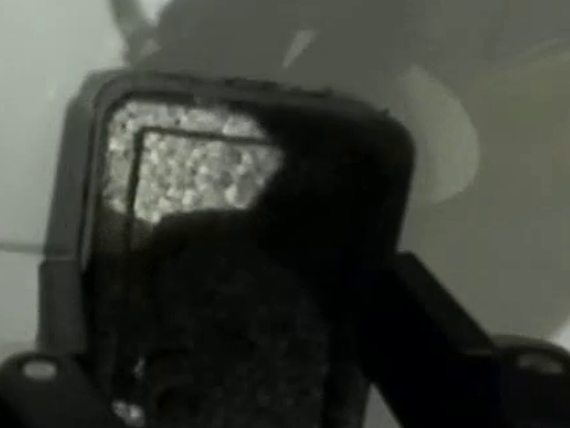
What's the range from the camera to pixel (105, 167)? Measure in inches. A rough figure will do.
It's 7 in away.
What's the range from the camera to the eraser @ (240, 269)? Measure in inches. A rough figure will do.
It's 7 in away.
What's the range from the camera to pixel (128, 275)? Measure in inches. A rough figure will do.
It's 7 in away.
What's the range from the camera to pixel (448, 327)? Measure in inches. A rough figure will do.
It's 6 in away.
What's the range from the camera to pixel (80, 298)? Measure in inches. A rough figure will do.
It's 6 in away.
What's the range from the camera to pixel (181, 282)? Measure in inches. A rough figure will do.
It's 7 in away.
